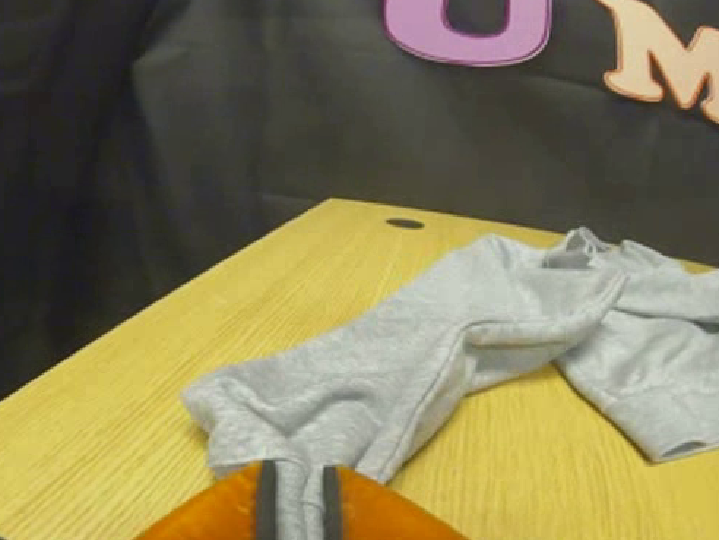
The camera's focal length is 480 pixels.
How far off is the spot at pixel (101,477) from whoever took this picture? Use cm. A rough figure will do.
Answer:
16 cm
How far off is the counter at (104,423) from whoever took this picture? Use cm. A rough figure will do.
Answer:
20 cm
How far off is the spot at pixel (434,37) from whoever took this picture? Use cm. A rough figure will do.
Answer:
74 cm
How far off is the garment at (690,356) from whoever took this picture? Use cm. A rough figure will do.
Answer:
30 cm
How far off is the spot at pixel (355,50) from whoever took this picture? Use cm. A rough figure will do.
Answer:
76 cm
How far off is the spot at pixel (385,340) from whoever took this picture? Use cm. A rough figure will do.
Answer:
26 cm
